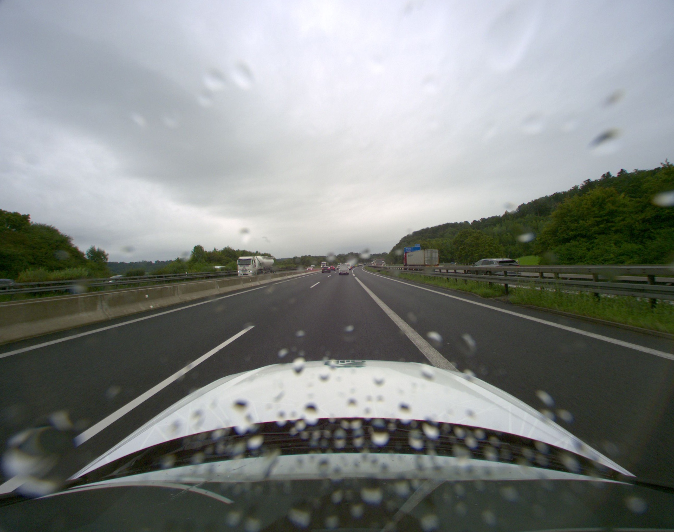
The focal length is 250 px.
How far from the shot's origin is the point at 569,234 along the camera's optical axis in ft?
94.8

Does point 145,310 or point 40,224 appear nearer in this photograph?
point 145,310

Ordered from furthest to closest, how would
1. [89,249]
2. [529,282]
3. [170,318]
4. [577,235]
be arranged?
[89,249]
[577,235]
[529,282]
[170,318]

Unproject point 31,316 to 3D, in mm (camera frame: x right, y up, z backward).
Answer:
(-7335, -1215, -5962)

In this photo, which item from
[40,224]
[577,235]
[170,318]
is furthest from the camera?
[40,224]

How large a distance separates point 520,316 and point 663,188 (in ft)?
89.7

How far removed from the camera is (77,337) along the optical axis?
5.85m

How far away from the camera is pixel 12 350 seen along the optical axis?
197 inches

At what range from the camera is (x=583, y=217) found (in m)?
28.6

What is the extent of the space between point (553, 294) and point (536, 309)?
0.87 m

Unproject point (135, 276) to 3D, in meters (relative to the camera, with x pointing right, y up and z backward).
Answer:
(-24.10, -1.41, -29.43)

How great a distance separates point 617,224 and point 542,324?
3010cm

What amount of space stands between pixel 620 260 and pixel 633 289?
2285 centimetres

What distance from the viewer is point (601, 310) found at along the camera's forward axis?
263 inches

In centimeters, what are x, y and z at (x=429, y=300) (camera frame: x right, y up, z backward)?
(366, -150, -1053)

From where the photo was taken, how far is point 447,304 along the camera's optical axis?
9.46 m

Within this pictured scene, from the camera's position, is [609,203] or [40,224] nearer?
[609,203]

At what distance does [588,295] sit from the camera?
23.7 feet

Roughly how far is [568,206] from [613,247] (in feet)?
28.9

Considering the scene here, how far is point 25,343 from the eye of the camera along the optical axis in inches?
218

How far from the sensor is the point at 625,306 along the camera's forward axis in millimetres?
6474

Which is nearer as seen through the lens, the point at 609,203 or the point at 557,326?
the point at 557,326

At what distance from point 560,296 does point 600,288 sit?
105 centimetres
